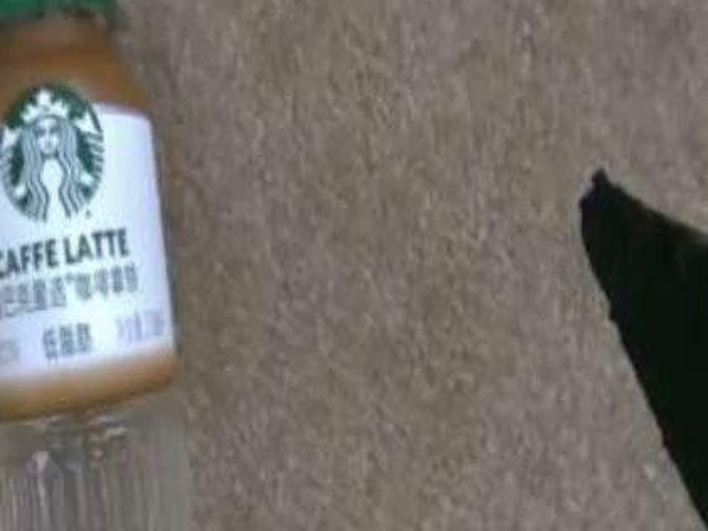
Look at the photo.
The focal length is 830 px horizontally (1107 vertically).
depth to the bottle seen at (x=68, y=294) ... 18cm.
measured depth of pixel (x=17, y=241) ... 18cm.
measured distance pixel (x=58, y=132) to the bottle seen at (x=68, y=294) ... 3cm.
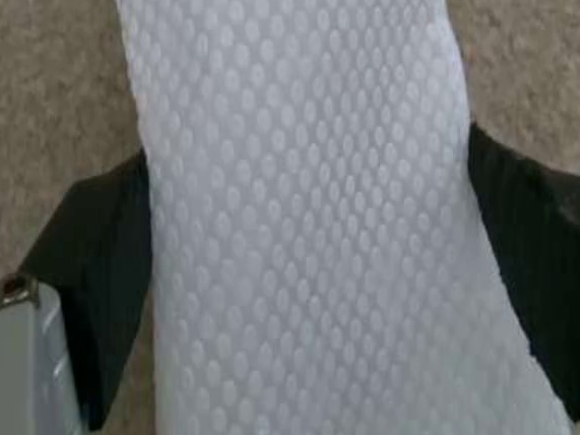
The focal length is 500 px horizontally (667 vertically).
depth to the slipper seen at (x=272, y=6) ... 12cm.
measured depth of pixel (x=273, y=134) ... 12cm.
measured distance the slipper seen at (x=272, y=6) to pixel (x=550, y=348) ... 8cm.
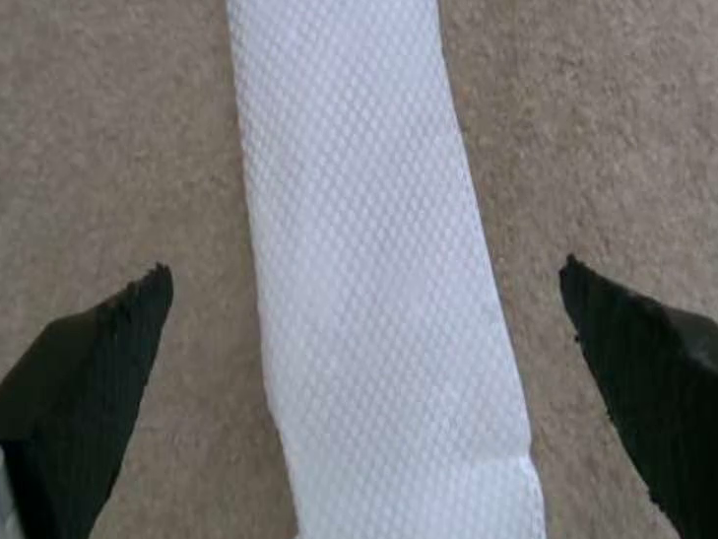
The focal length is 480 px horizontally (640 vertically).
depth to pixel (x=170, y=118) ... 20cm.
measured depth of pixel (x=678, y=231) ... 24cm.
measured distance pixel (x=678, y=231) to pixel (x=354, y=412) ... 17cm.
